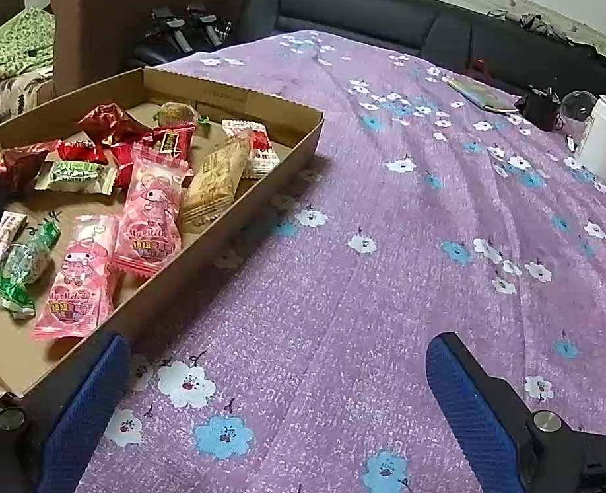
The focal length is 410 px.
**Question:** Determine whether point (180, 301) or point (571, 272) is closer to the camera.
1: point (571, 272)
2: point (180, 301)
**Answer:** 2

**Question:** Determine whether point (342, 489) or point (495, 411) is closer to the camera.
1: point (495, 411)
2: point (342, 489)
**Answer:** 1

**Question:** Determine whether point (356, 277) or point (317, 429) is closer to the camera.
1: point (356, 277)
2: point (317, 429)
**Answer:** 2

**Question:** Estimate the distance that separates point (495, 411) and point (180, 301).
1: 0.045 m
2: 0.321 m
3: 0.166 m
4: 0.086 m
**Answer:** 3

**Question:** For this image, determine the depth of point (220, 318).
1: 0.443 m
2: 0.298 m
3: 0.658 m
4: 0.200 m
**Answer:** 4

